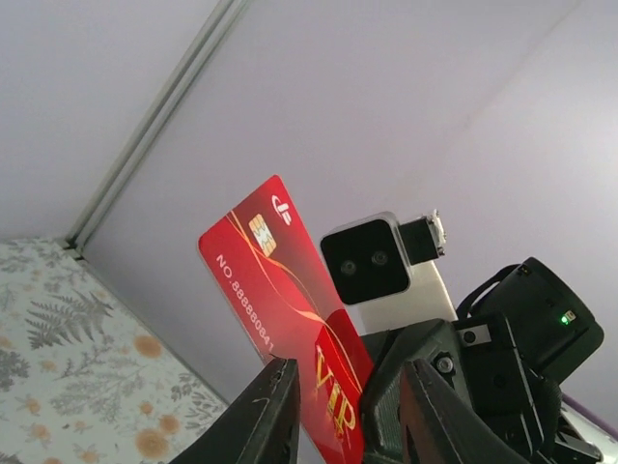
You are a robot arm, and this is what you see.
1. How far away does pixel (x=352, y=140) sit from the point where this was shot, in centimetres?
around 67.3 cm
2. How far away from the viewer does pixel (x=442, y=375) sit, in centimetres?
around 18.0 cm
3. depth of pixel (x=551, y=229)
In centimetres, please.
around 59.7 cm
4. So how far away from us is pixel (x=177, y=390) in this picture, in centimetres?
around 64.7 cm
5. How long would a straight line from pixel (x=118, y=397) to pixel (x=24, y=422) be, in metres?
around 0.113 m
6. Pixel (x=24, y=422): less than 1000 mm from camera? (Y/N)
Y
